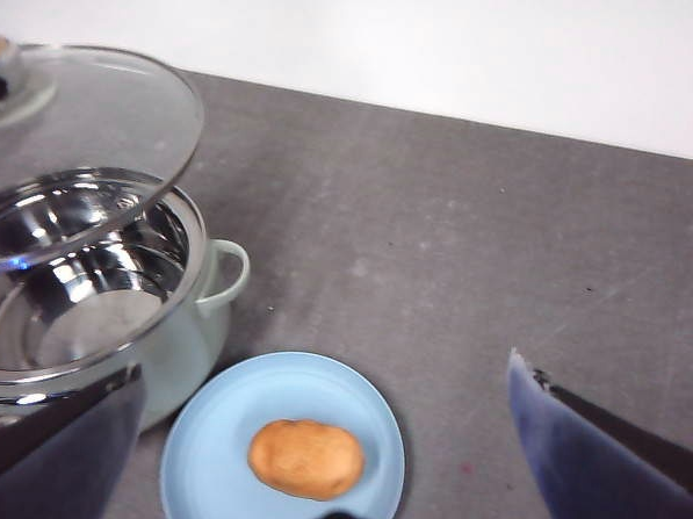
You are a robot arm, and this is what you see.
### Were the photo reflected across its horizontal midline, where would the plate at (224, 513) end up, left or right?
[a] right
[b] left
[b]

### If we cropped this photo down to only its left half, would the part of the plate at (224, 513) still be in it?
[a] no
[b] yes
[b]

